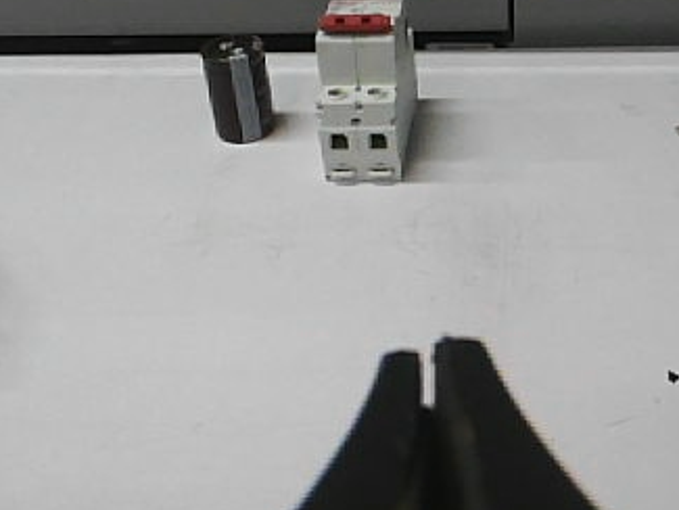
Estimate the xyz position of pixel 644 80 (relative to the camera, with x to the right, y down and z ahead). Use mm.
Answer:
(159, -90, 519)

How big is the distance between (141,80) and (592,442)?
34.4cm

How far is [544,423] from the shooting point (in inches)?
13.44

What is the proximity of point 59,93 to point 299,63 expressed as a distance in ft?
0.43

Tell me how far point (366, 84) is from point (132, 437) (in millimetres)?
183

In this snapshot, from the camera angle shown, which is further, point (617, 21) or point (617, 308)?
point (617, 21)

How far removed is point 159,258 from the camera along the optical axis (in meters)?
0.44

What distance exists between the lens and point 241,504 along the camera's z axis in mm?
332

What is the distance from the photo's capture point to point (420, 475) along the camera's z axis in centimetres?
8.9

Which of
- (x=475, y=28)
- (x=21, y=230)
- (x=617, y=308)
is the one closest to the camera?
(x=617, y=308)

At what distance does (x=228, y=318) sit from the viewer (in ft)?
1.33

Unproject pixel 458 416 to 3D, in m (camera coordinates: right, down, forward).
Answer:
(0.011, 0.015, 0.096)

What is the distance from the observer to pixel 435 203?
450 mm

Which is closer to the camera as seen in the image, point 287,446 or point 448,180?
point 287,446

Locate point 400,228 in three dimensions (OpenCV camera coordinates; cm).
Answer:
(2.6, -1.1, 43.7)

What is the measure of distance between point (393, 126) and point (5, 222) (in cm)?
17.9

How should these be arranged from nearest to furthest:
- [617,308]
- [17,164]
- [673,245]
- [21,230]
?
[617,308]
[673,245]
[21,230]
[17,164]

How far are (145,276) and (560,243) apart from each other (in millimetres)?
170

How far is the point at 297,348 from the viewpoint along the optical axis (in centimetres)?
38.6

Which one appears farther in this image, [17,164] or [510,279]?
[17,164]

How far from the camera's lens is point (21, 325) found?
1.367 feet

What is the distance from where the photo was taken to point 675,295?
38.3cm

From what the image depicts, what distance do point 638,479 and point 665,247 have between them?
120mm
